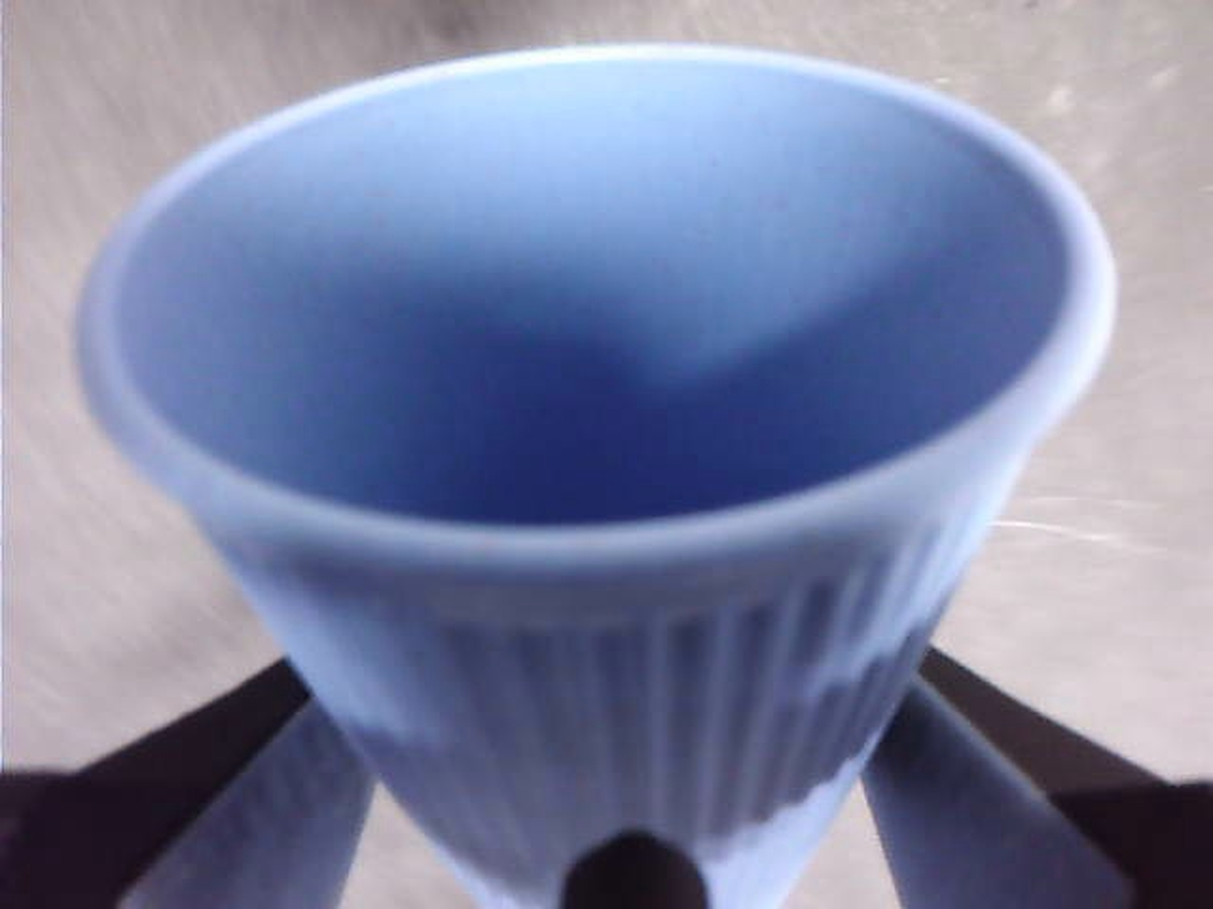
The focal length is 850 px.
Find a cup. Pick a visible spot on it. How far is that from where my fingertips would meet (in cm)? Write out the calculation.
Where the fingertips would meet: at (620, 616), depth ≈ 13.4 cm
Cup: at (596, 392), depth ≈ 12.4 cm
Ahead = object depth - fingertip depth = 12.4 - 13.4 = -1.0 cm
Right of the fingertips ≈ -0.4 cm
Down from the fingertips ≈ -3.4 cm
Total distance = √(ahead² + right² + down²) = √((-1.0)² + (-0.4)² + (-3.4)²) = 3.6 cm
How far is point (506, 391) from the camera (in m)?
0.120
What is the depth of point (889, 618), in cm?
6.4
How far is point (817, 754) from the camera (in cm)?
7.4
